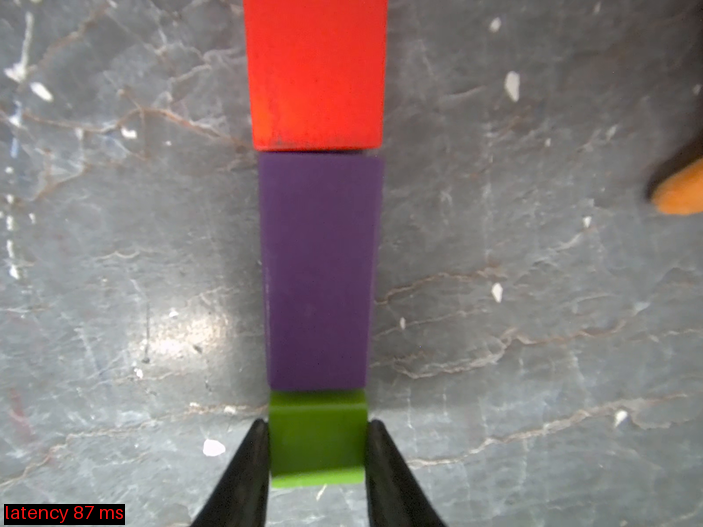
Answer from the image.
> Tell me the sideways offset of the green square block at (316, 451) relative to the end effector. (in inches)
0.1 to the left
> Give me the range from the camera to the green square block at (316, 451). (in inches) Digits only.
3.3
